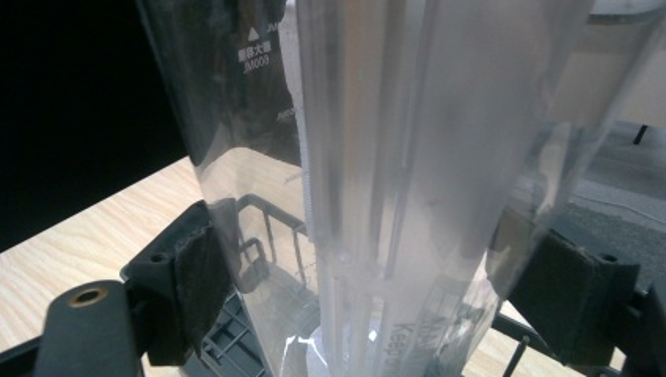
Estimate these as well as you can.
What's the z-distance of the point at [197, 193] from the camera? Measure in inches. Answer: 16.0 inches
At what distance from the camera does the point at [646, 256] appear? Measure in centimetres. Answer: 108.6 centimetres
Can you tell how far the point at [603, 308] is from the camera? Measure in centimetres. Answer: 6.6 centimetres
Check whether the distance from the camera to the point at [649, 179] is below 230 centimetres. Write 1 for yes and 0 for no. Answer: 1
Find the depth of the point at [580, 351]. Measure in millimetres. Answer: 69 millimetres
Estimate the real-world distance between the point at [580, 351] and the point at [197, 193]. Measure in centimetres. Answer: 39.9 centimetres
